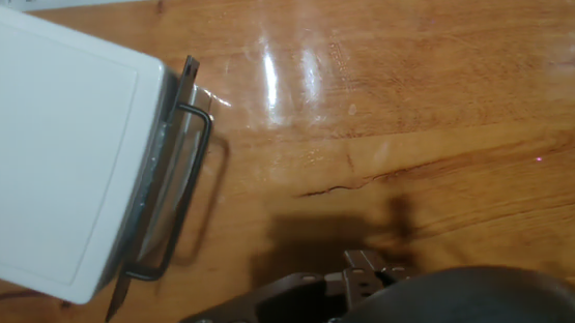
pixel 94,50 depth estimate - 30 centimetres
pixel 302,180 depth estimate - 51 centimetres
pixel 209,289 depth estimate - 51 centimetres
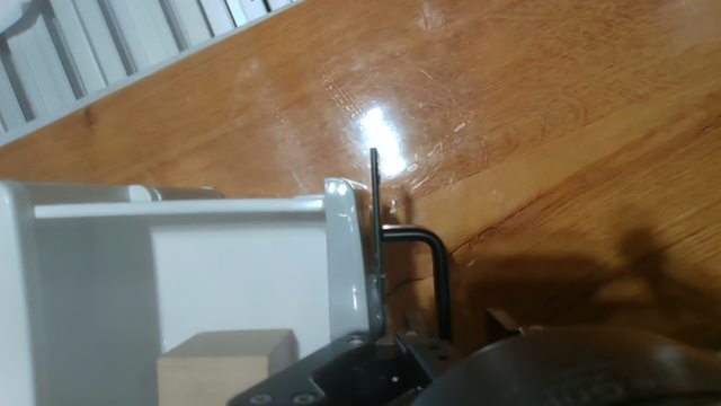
pixel 341,297 depth estimate - 18 centimetres
pixel 492,222 depth estimate - 37 centimetres
pixel 472,40 depth estimate - 36 centimetres
